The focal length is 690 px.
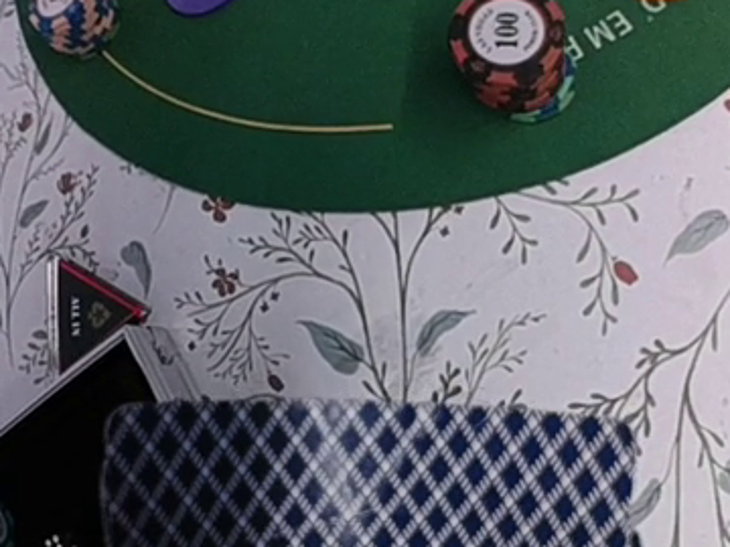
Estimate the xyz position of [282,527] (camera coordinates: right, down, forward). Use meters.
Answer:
(-0.009, 0.028, 0.073)

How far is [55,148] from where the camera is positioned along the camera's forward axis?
336 millimetres

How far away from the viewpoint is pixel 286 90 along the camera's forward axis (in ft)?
0.978

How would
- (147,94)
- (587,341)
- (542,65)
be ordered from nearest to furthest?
1. (542,65)
2. (587,341)
3. (147,94)

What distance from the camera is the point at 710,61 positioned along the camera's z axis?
0.815 ft

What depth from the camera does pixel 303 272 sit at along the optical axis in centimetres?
28.8

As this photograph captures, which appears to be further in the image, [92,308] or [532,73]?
[92,308]

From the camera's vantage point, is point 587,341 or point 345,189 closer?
point 587,341

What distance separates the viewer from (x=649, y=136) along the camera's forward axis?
0.830 feet

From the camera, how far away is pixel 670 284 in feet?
0.806

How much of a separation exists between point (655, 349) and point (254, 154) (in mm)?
186

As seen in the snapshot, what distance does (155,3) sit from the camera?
32.6 centimetres

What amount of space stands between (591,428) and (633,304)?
0.640 feet

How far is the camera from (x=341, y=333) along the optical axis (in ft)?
0.919

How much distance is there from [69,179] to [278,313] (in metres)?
0.139

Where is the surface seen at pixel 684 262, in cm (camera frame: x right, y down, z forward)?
(12.2, -0.6, 24.5)

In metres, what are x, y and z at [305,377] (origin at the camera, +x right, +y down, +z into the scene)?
(-0.025, 0.043, 0.282)

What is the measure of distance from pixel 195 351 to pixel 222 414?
0.233 meters

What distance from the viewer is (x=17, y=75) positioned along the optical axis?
0.353 metres

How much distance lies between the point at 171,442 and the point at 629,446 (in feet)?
0.162

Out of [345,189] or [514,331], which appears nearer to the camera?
[514,331]

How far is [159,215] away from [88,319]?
6.0 centimetres

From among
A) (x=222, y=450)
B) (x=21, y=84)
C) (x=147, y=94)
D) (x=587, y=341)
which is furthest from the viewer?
(x=21, y=84)
